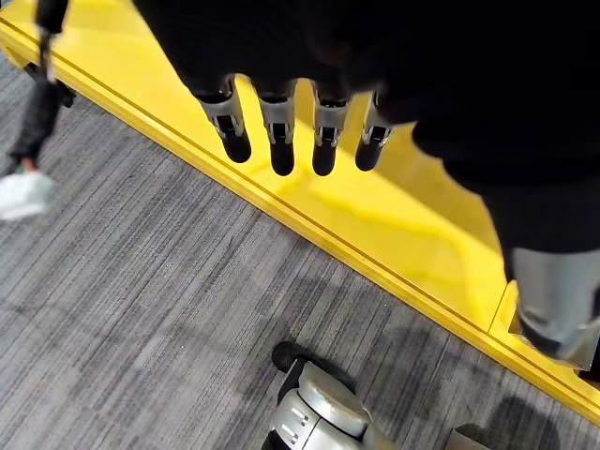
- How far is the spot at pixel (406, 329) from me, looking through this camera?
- roughly 0.630m
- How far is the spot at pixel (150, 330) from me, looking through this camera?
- roughly 0.555m
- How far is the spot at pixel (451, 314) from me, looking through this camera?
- roughly 0.434m
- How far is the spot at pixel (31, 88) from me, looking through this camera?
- roughly 0.596m
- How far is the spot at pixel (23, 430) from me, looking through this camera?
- roughly 0.491m
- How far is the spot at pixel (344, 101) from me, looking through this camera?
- roughly 0.106m
